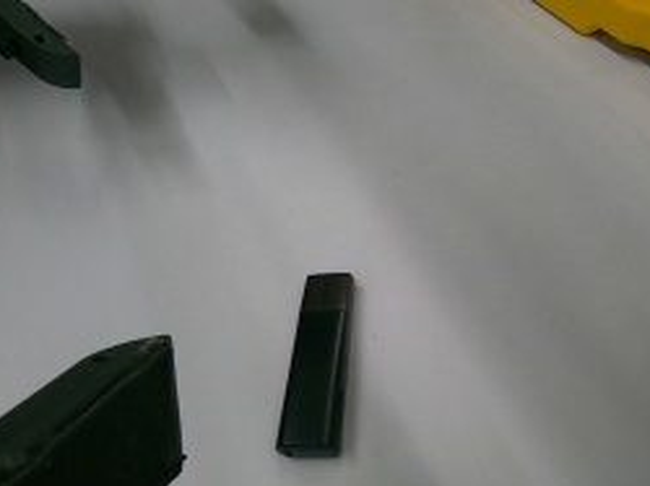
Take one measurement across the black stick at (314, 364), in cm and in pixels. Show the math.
Real span ≈ 1.7 cm
Edge pixels: (293, 363), (348, 367)
Apparent span = √((348 - 293)² + (367 - 363)²) = 55 px
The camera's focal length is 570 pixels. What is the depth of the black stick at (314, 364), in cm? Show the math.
Depth = focal length × real span / apparent span = 570 × 1.7 / 55 = 17.6 cm
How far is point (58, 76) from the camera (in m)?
0.198
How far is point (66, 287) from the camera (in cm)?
21.3
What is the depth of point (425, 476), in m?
0.155
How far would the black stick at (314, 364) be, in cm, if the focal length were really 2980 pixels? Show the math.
Depth = focal length × real span / apparent span = 2980 × 1.7 / 55 = 92.1 cm
